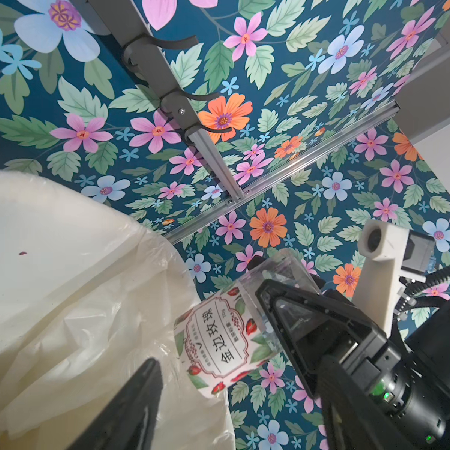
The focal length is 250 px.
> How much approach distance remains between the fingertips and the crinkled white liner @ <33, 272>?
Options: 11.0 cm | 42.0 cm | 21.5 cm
11.0 cm
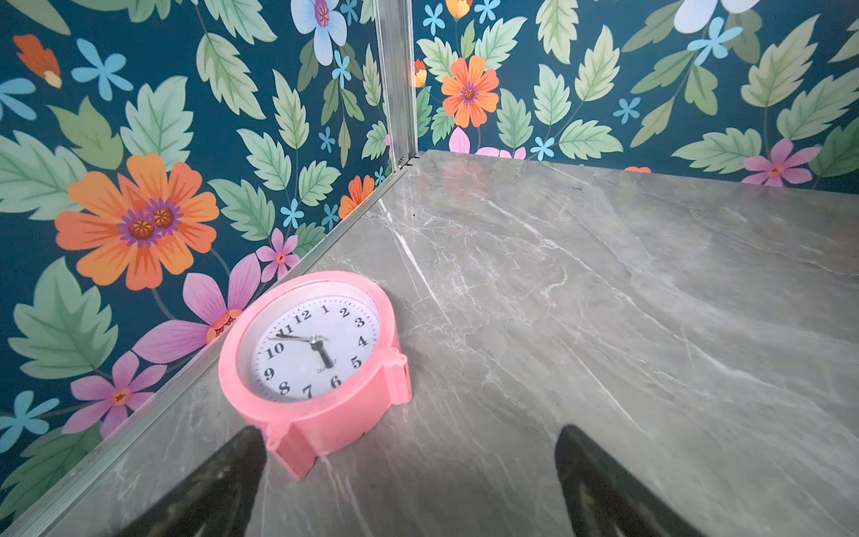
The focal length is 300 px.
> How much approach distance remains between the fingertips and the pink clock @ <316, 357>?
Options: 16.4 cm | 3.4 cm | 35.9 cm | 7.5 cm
7.5 cm
